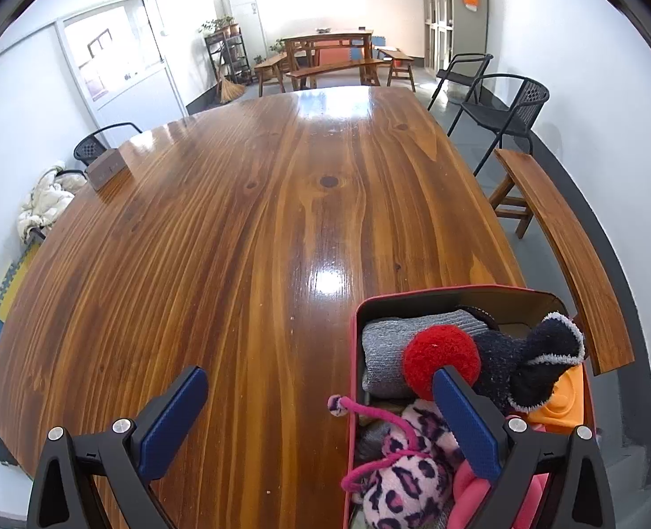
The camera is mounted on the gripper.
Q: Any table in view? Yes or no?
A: Yes
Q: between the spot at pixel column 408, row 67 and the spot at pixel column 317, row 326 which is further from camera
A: The spot at pixel column 408, row 67
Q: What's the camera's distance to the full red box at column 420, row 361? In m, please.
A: Approx. 0.123 m
